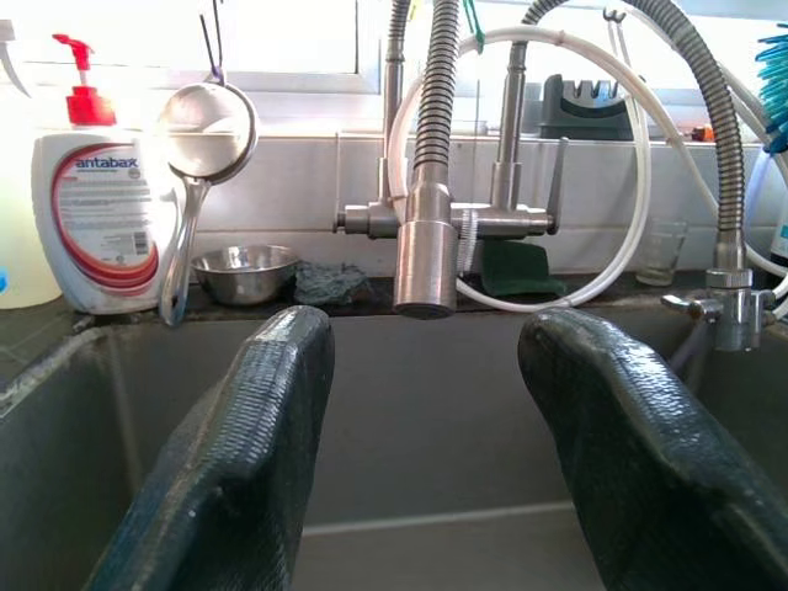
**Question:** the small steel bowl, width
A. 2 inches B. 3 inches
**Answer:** B. 3 inches

